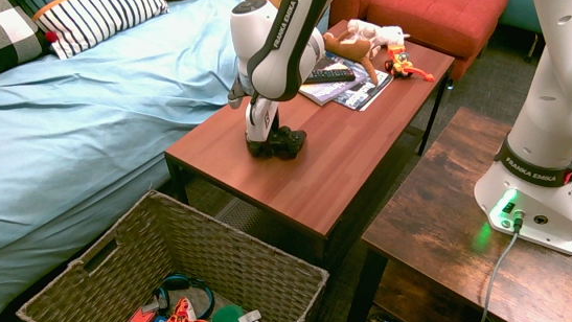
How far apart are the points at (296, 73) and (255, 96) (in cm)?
16.5
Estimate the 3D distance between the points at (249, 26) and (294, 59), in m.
0.137
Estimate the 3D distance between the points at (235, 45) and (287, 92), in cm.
16.2
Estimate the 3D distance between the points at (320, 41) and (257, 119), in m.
0.196
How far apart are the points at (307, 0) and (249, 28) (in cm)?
17.4
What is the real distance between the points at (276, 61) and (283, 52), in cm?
2.0
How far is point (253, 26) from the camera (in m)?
0.743
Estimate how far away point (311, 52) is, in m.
0.737
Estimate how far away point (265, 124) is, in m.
0.854
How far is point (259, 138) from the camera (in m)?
0.857
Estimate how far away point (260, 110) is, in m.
0.825
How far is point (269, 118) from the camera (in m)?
0.880
